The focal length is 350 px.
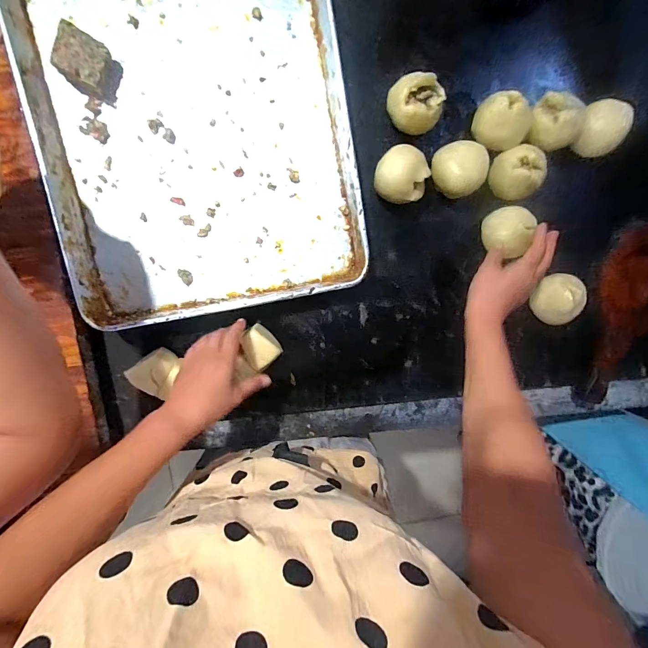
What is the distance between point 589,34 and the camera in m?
0.51

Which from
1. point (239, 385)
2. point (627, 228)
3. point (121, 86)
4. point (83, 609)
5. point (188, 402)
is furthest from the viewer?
point (627, 228)

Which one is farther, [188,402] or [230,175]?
[230,175]

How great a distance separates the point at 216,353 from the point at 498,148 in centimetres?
49.2

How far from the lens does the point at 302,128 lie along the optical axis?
507mm

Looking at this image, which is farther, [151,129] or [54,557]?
[151,129]

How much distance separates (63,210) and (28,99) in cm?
13.7

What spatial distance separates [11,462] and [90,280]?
10.43 inches

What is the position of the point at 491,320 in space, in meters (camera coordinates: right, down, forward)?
(0.203, -0.004, 0.422)

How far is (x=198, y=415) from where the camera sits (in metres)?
0.38

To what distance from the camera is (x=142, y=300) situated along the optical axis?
20.39 inches

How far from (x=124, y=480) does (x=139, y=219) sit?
35.9 centimetres

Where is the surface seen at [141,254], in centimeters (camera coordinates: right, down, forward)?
(-26.6, -10.0, 50.6)

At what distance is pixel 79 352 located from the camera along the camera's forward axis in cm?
49.0

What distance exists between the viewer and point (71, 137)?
47.8 cm

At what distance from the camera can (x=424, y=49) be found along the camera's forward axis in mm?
517

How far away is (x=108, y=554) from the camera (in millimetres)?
238

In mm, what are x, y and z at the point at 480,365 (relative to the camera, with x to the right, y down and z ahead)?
(182, 48, 404)

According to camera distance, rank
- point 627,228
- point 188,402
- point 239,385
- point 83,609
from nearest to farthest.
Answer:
point 83,609, point 188,402, point 239,385, point 627,228

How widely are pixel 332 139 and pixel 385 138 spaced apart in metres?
0.08

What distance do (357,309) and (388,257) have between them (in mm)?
94

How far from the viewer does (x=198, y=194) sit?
507 mm
